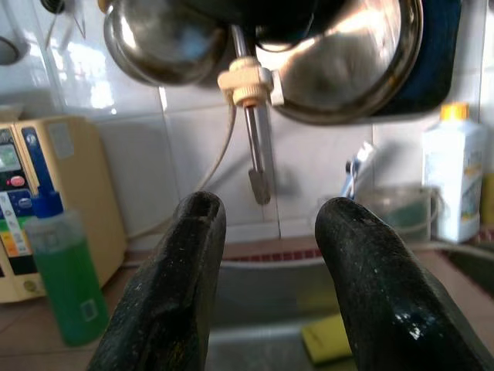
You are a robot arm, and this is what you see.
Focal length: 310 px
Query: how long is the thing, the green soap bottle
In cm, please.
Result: 20.1
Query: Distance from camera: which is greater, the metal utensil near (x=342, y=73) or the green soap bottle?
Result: metal utensil
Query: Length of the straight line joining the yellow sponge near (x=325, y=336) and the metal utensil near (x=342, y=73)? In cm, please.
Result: 43.9
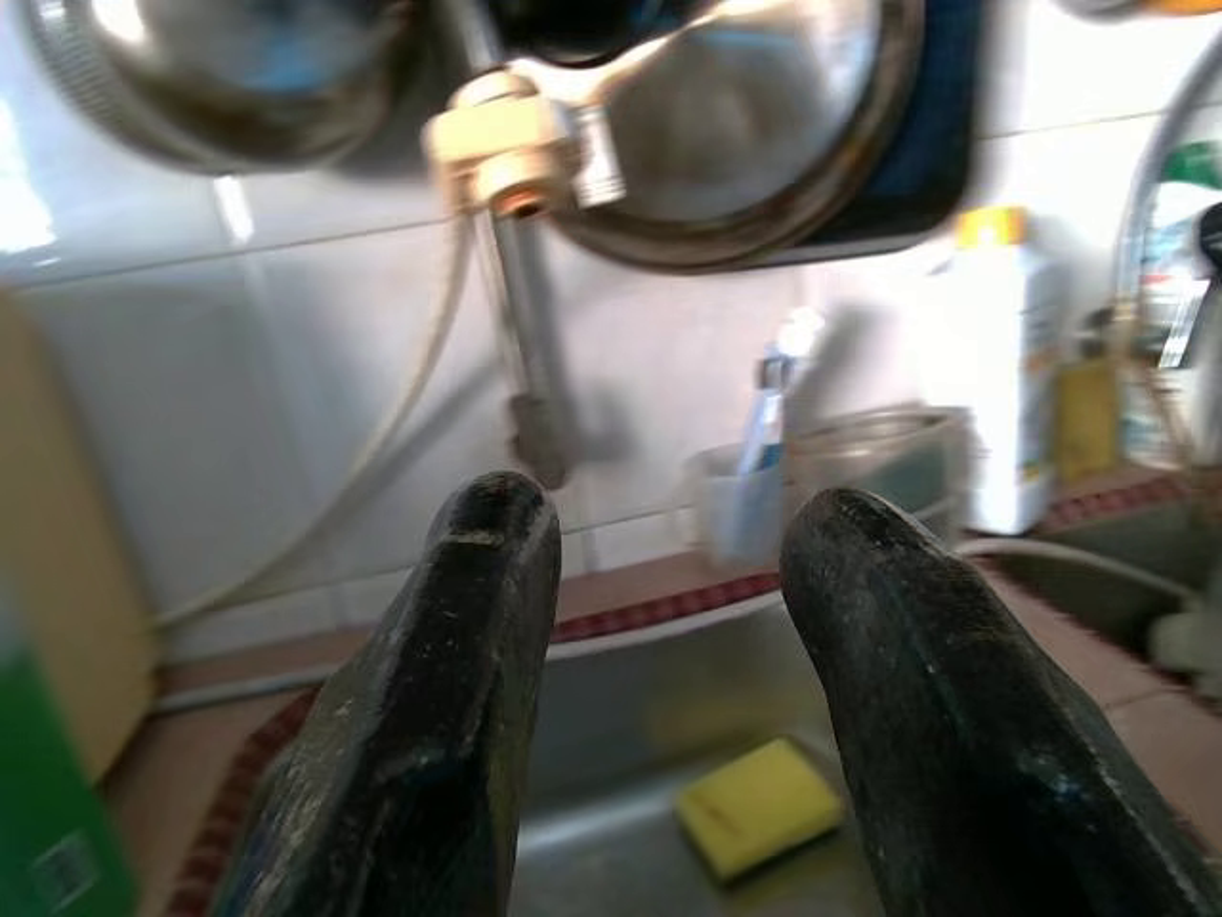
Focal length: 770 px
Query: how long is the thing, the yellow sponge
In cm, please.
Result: 9.9
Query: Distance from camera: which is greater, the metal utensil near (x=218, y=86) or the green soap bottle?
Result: metal utensil
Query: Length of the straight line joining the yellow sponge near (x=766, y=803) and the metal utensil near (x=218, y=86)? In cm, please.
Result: 53.1
